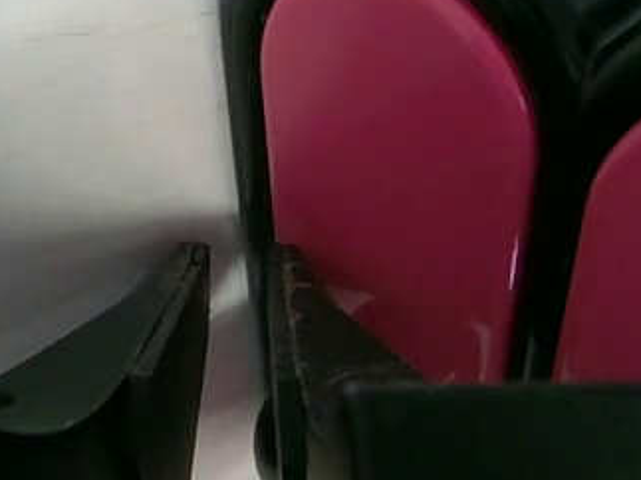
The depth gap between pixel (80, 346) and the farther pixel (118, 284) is 4.3 centimeters.
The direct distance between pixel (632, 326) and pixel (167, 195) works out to 7.7 centimeters.
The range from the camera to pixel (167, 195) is 13.5 centimeters.
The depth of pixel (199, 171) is 14.0 centimeters.
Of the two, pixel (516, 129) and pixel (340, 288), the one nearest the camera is pixel (516, 129).
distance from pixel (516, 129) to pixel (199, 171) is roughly 6.5 centimeters
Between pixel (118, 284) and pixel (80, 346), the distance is 4.4 centimeters.
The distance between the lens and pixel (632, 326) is 9.8 centimeters.
